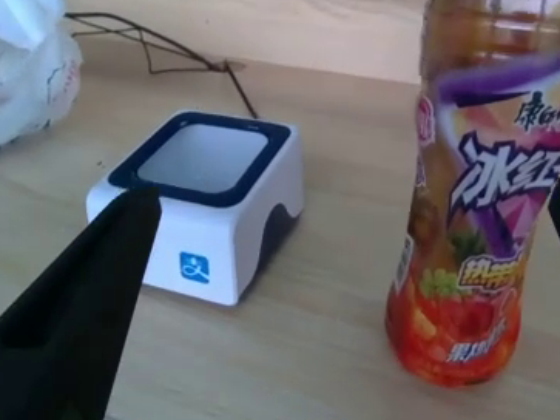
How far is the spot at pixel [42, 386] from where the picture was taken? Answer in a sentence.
The camera's distance to the spot at pixel [42, 386] comes out to 0.071 m.
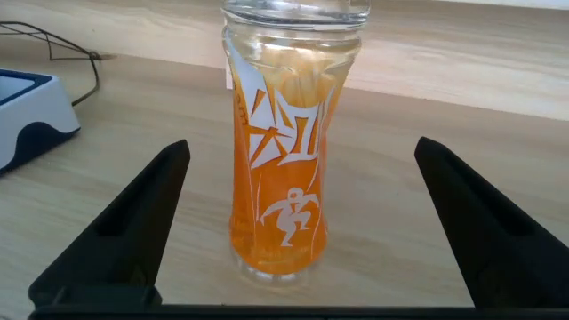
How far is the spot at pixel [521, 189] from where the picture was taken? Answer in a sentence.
The camera's distance to the spot at pixel [521, 189] comes out to 0.291 m.
